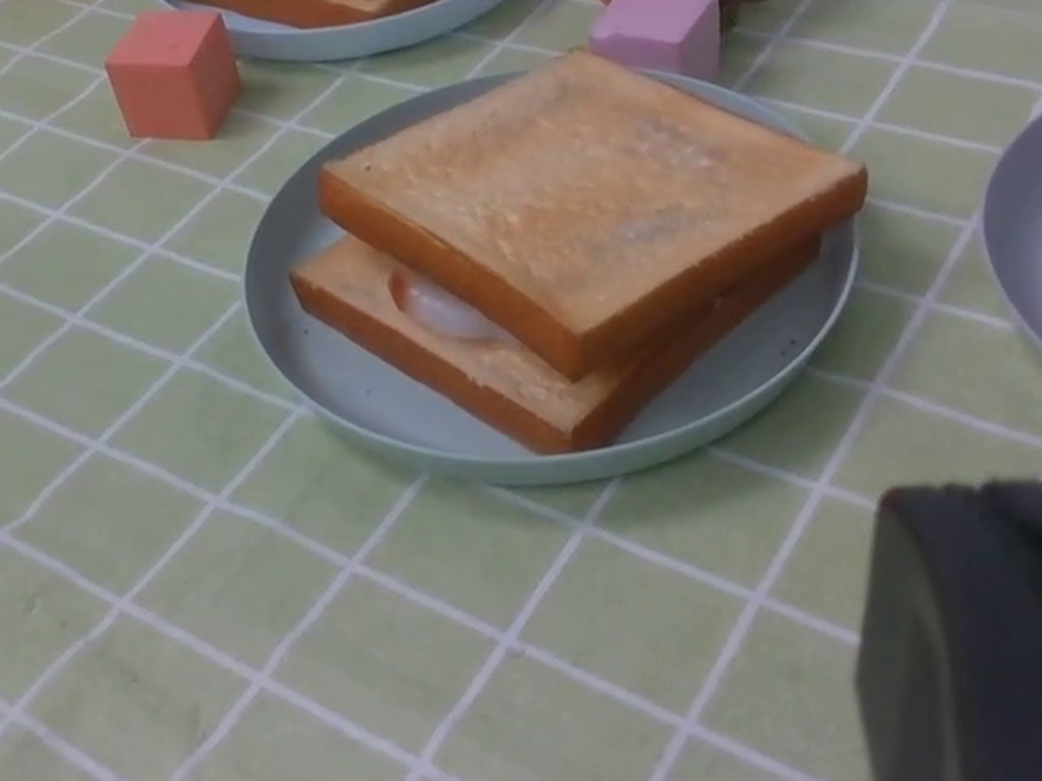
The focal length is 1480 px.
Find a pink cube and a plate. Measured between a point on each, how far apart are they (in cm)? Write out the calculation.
Pink cube: at (659, 22), depth ≈ 51.3 cm
Plate: at (376, 406), depth ≈ 43.7 cm
Offset in the image plane ≈ 15.8 cm
Depth offset = 51.3 - 43.7 = 7.6 cm
Distance = √(offset in the image plane² + depth offset²) = √(15.8² + 7.6²) = 17.5 cm
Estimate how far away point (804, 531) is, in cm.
37.9
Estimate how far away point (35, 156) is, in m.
0.580
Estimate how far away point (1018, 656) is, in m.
0.084
